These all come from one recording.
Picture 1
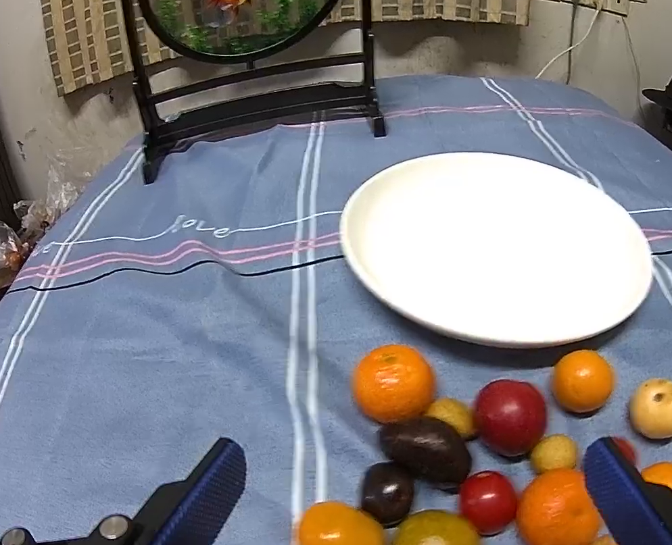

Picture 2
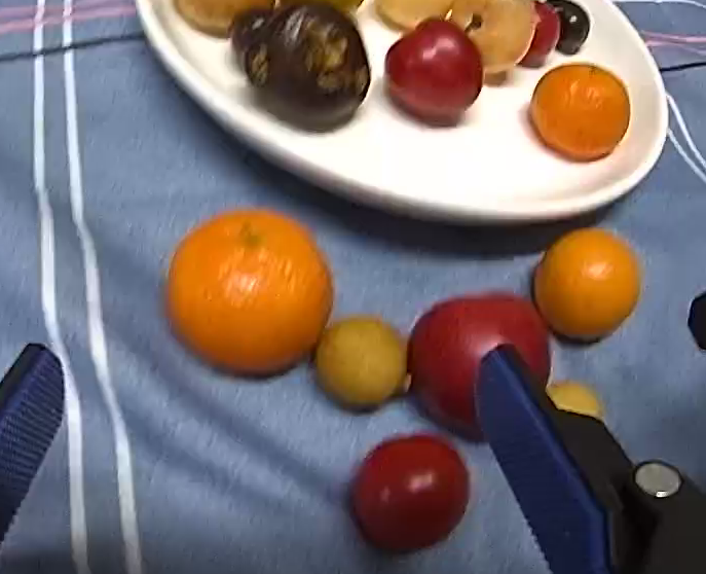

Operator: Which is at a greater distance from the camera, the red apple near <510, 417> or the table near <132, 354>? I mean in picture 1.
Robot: The table.
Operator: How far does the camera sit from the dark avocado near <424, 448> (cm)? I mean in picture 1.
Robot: 17.5 cm.
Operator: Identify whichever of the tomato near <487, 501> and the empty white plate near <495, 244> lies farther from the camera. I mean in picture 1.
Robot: The empty white plate.
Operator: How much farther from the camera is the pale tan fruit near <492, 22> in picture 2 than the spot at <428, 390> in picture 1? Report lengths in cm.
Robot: 4.3 cm.
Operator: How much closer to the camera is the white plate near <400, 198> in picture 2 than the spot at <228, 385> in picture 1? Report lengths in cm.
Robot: 7.2 cm.
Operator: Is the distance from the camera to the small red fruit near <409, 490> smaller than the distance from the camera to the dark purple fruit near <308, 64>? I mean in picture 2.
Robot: Yes.
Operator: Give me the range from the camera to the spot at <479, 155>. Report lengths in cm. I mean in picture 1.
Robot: 40.2 cm.
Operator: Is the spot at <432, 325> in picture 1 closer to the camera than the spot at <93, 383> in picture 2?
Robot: No.
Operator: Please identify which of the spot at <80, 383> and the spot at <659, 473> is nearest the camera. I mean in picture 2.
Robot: The spot at <659, 473>.
